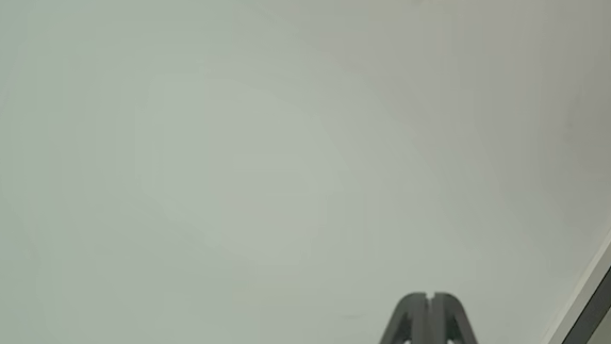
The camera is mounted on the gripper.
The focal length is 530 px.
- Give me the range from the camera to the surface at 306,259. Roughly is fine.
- around 71 cm
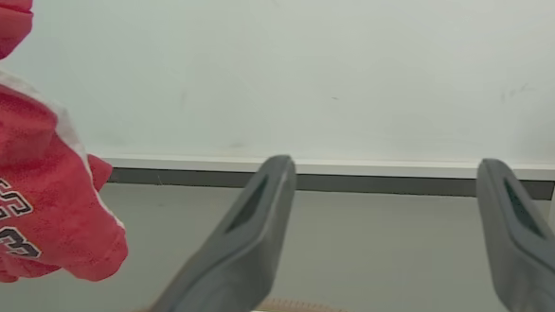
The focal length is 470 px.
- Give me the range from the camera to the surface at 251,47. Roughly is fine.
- around 77 cm
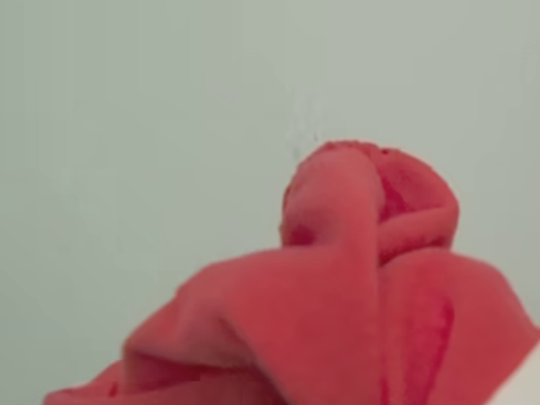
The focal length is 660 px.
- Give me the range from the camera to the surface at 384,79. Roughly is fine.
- around 55 cm
